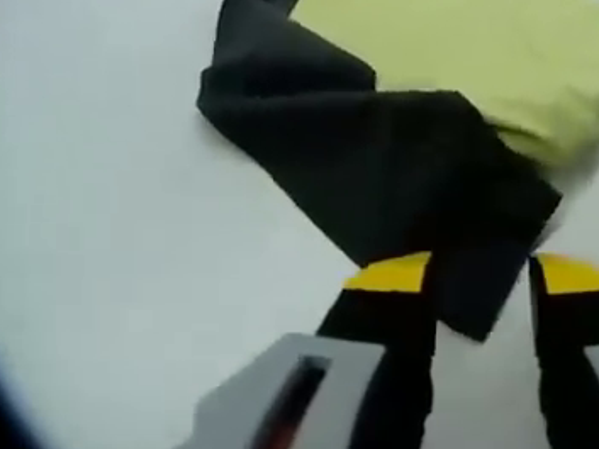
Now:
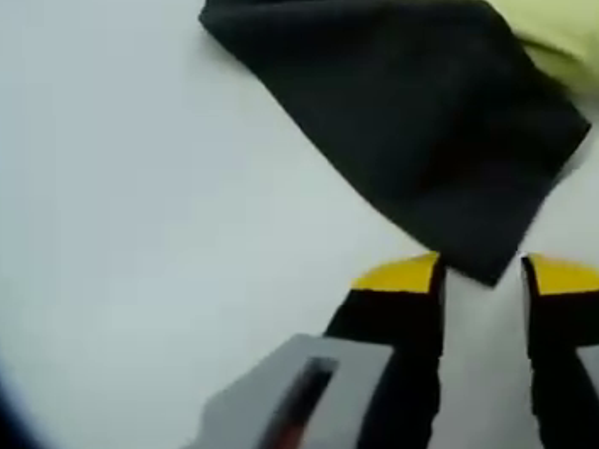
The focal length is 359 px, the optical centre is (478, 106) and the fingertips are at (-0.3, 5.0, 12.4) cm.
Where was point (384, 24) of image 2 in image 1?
[368, 119]
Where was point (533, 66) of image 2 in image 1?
[505, 148]
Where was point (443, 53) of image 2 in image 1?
[424, 144]
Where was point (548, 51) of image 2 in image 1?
[517, 133]
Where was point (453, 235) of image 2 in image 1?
[440, 300]
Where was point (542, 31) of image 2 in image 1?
[509, 115]
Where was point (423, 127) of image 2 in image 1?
[410, 209]
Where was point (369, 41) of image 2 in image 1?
[355, 135]
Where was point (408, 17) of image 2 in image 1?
[389, 112]
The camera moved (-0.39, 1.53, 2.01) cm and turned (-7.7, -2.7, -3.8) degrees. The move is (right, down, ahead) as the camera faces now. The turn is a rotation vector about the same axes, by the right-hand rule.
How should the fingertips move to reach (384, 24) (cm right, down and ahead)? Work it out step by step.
Same point in image 1: (368, 119)
Lens distortion: too large to triangulate
Depth by eye ≈ 15.4 cm
Right of the camera ≈ -4.2 cm
Down from the camera ≈ -3.7 cm
From the fingertips = (right, down, depth) − fingertips = (-4.2, -3.7, 15.4) − (-0.3, 5.0, 12.4) = (-3.9, -8.7, 3.0) cm
Between the fingers? no
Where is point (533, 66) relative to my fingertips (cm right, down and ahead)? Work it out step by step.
Same point in image 1: (505, 148)
Lens distortion: small
With the camera's turn undone = (505, 148) rotated by (7.7, 2.7, 3.8) degrees = (521, 102)
Shift in y = 102 − 66 = 36 px
Pixels from centre = 102 − 106 = -4 px
Depth = (focal length × move down − pixels from centre × move ahead) ÷ shift = (359 × 1.53 − (-4) × 2.01) ÷ 36 = (549.27 − (-8.04)) ÷ 36 = 557.31 ÷ 36 = 15.5 cm
Right of the camera = (x − centre x) × depth ÷ focal length = (533 − 478) × 15.5 ÷ 359 = 2.4 cm
Down from the camera = (y − centre y) × depth ÷ focal length = (66 − 106) × 15.5 ÷ 359 = -1.7 cm
From the fingertips = (right, down, depth) − fingertips = (2.4, -1.7, 15.5) − (-0.3, 5.0, 12.4) = (2.7, -6.7, 3.1) cm
Between the fingers? no
